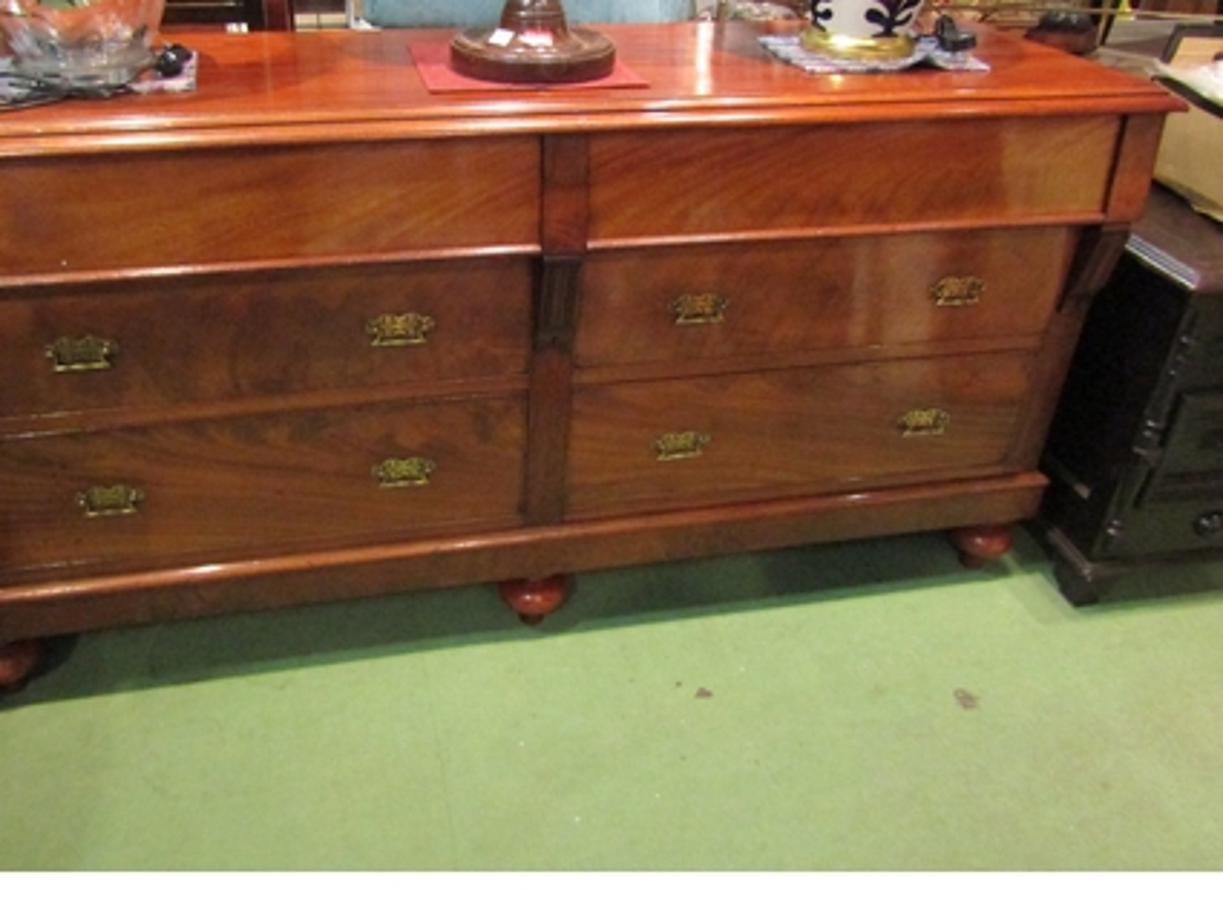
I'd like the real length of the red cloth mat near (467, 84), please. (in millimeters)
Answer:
296 millimeters.
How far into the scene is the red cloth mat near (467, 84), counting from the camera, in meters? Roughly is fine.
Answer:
1.64 meters.
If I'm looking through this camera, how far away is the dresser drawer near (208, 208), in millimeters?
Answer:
1543 millimeters.
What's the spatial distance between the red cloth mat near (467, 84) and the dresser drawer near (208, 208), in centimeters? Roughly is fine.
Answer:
35 centimeters.
